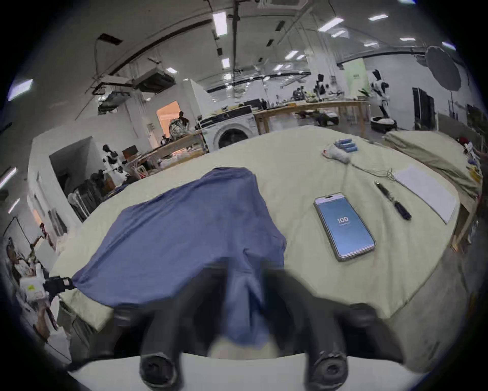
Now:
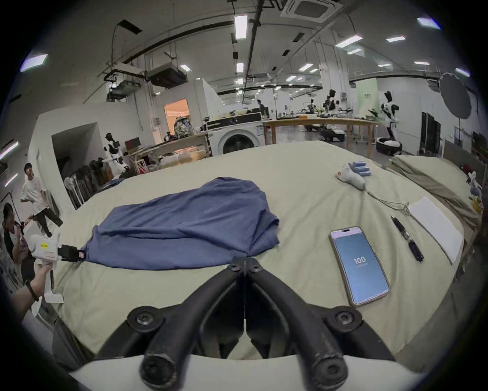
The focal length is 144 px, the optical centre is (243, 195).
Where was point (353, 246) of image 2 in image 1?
[336, 209]
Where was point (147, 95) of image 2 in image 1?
[138, 103]
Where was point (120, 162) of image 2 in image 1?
[121, 171]
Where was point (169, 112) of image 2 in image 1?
[162, 116]
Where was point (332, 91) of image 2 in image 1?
[320, 75]
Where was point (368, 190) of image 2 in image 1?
[353, 162]
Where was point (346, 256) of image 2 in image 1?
[330, 218]
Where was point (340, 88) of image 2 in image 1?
[328, 71]
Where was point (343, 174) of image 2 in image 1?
[328, 151]
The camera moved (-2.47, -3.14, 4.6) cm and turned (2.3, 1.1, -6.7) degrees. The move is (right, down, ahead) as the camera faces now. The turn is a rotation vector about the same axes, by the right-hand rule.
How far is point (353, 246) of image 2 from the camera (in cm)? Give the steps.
Match in image 1: (336, 209)
Lens distortion: too large to triangulate
Estimated depth: about 20.2 cm
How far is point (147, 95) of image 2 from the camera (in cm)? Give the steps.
Match in image 1: (138, 103)
Lens distortion: too large to triangulate
Estimated depth: about 433.5 cm
